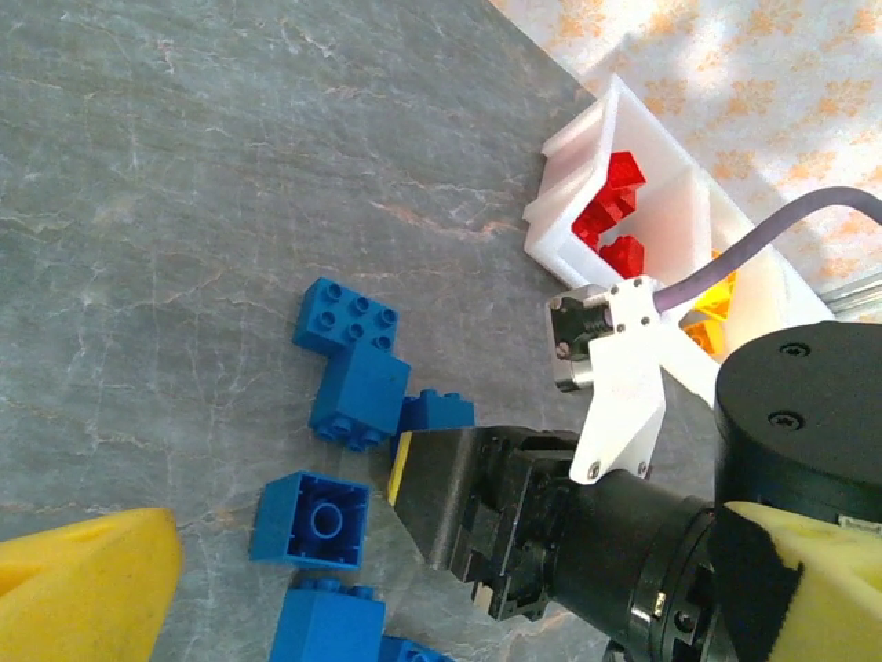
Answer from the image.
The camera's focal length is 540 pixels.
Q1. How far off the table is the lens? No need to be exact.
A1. 10in

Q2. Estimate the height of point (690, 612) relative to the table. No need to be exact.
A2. 6in

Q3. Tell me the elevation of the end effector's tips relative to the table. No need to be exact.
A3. 6in

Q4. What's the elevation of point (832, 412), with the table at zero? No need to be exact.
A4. 8in

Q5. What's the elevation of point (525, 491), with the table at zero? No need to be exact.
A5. 4in

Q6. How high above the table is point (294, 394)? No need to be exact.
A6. 0in

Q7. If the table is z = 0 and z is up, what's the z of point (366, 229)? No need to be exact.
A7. 0in

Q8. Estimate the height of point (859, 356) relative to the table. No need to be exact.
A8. 8in

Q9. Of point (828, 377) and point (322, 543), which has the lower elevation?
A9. point (322, 543)

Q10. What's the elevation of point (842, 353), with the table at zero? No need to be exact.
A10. 8in

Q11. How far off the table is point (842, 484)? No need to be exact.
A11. 8in

